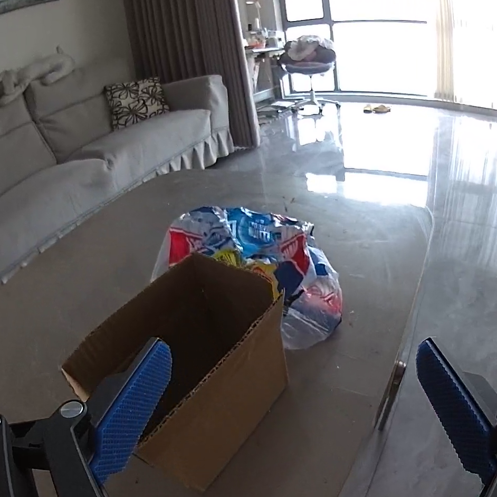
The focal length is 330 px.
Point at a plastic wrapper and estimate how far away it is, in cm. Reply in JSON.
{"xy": [276, 245], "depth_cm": 29.6}
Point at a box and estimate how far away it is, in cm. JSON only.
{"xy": [217, 314], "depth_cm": 25.7}
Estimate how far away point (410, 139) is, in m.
2.13
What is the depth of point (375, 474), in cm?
52.4
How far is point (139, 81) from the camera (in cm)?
174.5
